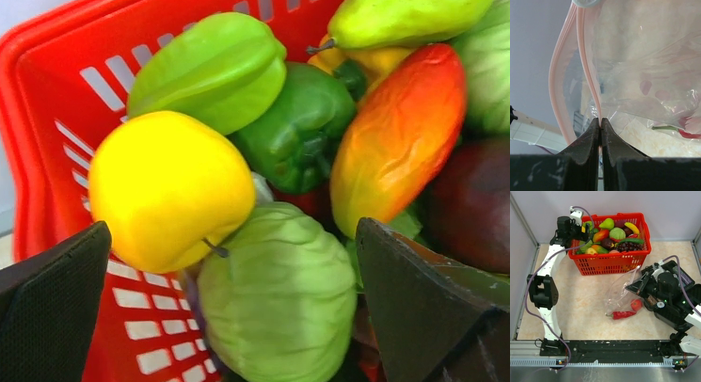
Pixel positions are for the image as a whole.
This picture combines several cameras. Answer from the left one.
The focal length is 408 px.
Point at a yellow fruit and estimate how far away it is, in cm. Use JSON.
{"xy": [169, 190], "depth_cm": 17.4}
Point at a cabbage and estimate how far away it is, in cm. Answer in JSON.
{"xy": [277, 298], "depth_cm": 18.5}
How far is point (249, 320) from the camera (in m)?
0.19
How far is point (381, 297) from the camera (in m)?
0.12
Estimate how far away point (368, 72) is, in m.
0.26
